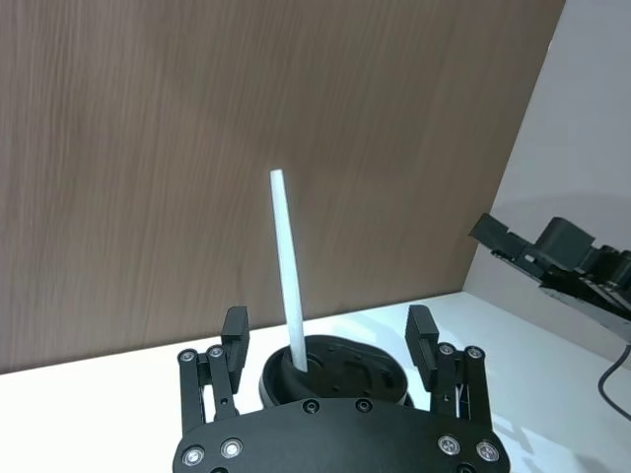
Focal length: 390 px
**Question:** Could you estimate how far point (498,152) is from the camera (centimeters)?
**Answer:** 72.1

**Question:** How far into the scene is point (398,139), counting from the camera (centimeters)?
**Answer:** 53.0

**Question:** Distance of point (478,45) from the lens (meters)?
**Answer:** 0.565

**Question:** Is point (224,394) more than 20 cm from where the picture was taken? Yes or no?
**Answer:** No

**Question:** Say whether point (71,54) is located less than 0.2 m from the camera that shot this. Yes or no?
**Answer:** No

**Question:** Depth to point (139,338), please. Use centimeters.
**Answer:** 39.2

